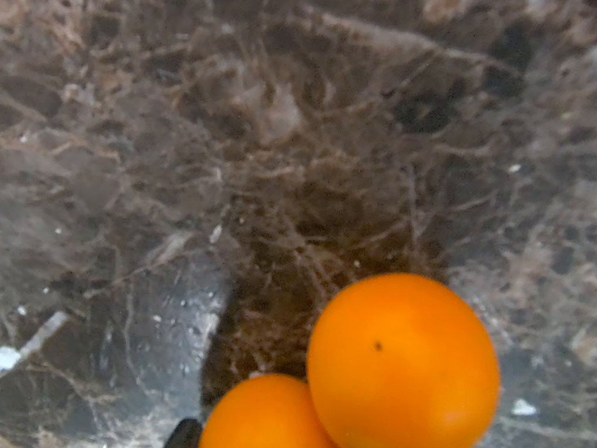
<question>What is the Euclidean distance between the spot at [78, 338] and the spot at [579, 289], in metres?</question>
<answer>0.12 m</answer>
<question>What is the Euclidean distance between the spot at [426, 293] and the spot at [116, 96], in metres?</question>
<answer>0.07 m</answer>
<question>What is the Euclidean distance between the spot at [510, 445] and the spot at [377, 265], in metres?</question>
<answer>0.05 m</answer>
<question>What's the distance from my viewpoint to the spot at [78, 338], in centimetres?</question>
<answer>10 cm</answer>
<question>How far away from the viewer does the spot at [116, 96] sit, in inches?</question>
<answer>3 in</answer>
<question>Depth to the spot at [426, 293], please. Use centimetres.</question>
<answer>7 cm</answer>
